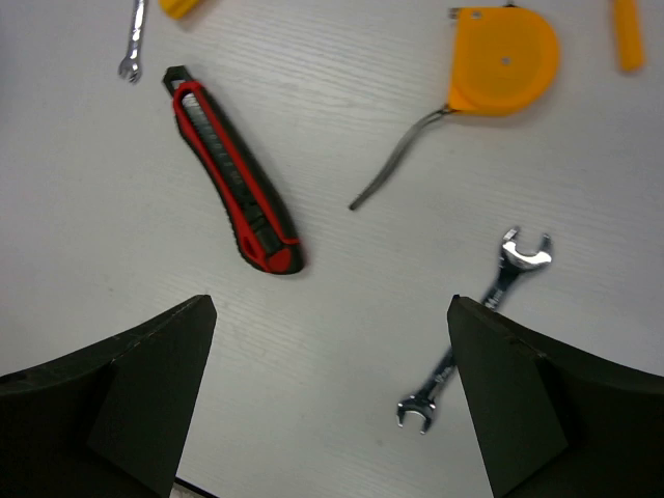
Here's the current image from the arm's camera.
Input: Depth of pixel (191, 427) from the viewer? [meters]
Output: It's roughly 0.303 m from the lens.
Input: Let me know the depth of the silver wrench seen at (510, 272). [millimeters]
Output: Close to 244 mm.
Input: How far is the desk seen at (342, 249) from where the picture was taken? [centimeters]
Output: About 26.8 cm.
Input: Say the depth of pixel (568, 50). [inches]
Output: Approximately 9.1 in.
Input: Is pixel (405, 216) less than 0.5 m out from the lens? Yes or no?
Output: yes
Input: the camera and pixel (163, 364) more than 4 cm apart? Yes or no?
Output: yes
